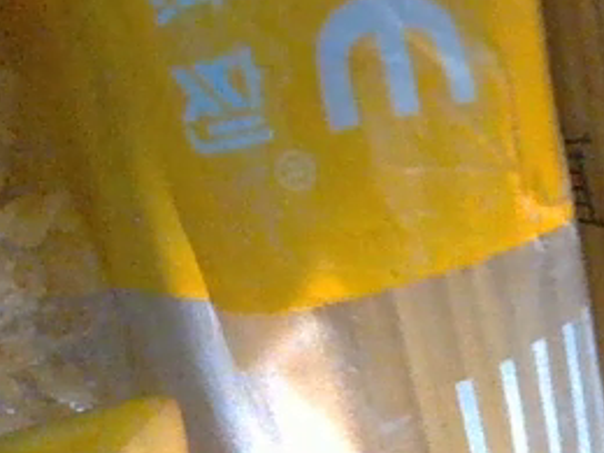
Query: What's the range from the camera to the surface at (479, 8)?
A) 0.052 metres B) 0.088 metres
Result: B
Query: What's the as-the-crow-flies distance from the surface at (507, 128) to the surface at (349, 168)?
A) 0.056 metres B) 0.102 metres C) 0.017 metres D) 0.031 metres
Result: C
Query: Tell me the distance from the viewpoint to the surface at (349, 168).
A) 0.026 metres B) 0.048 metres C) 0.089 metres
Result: C
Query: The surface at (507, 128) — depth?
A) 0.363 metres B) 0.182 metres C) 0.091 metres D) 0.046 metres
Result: C
